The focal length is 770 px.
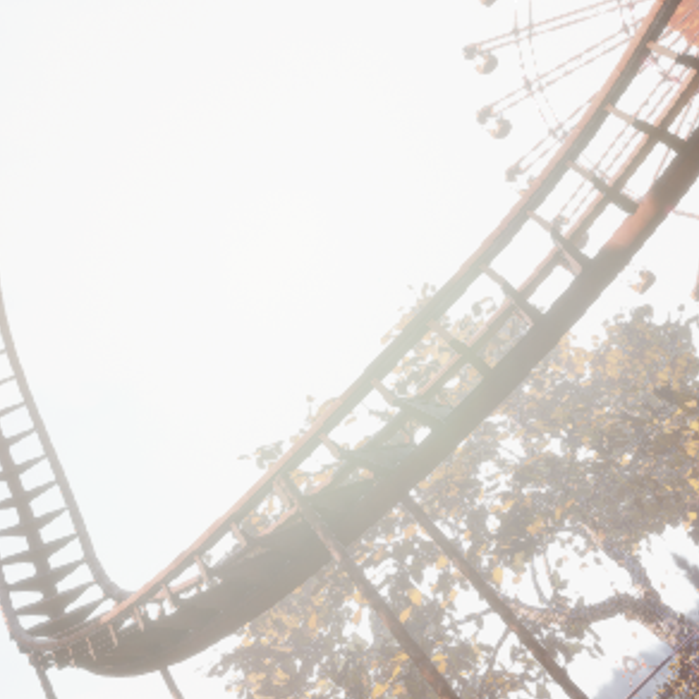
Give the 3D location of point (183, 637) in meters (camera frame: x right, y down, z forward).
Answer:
(-2.78, 4.59, 12.89)

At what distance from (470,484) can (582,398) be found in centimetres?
3202

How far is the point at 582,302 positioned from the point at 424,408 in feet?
7.59

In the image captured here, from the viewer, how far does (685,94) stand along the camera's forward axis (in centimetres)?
1003

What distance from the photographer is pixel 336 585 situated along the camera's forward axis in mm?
45018

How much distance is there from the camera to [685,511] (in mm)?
74277

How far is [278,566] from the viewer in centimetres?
1162

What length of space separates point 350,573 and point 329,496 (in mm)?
1467

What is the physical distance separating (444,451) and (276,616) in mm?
62327

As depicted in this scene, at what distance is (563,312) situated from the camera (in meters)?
9.65

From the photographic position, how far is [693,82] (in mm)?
9948

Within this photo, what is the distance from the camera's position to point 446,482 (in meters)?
44.8

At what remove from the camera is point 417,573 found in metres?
44.9

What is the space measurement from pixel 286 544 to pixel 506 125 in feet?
181

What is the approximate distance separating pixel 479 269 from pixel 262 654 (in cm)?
6247

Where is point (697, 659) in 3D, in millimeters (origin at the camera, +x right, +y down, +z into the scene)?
(19706, 17395, 49003)

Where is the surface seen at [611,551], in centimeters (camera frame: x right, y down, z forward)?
(1694, 1288, 5472)

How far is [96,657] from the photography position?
12899 millimetres
